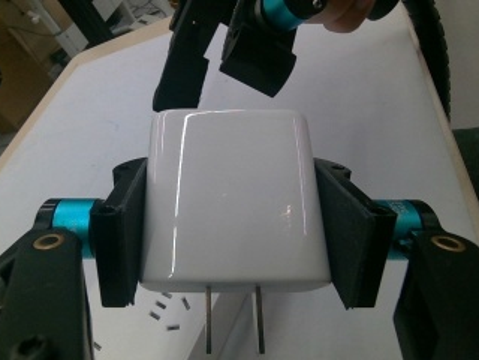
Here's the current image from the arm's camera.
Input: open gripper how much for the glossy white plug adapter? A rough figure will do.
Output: ~48 millimeters
